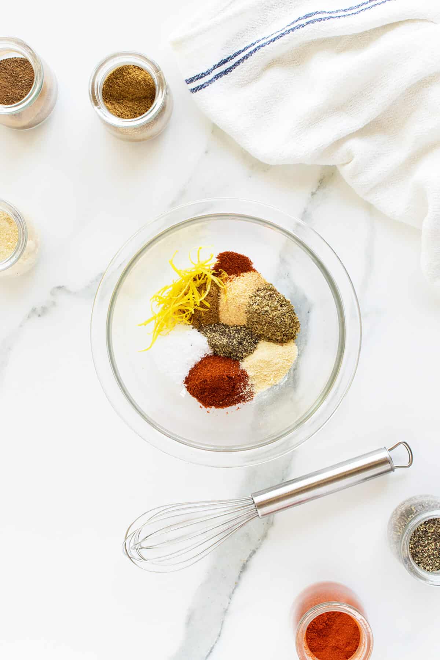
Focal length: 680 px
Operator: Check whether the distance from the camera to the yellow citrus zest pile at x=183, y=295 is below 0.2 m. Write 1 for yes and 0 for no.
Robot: 0
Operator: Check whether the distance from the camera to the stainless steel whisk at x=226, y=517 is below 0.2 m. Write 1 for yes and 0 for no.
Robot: 0
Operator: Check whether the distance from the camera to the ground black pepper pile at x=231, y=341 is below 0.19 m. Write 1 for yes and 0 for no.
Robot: 0
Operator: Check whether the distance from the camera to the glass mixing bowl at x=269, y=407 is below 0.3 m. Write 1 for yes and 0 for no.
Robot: 0
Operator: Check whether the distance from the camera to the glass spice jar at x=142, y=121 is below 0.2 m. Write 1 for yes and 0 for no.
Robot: 0
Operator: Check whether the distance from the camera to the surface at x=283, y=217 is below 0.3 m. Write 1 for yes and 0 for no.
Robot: 0
